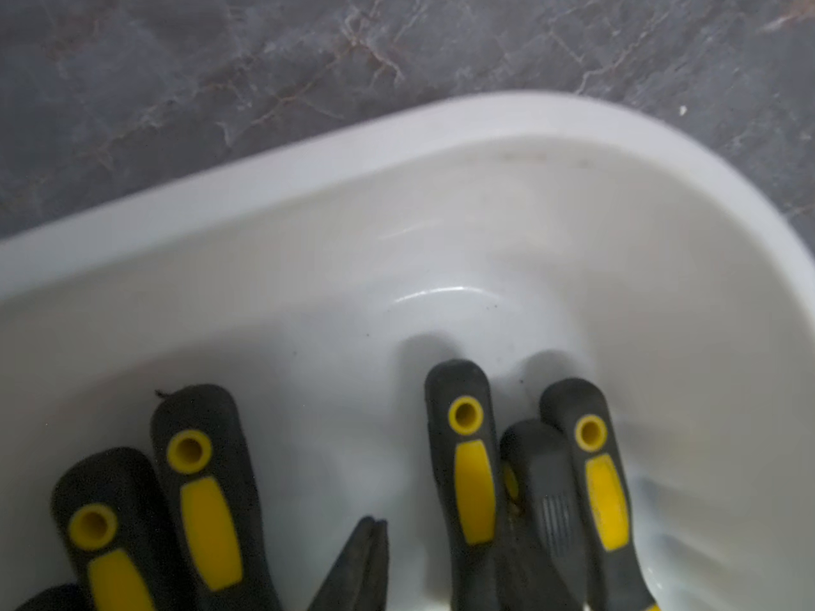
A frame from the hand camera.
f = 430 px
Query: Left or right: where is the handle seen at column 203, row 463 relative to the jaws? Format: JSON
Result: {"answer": "left"}
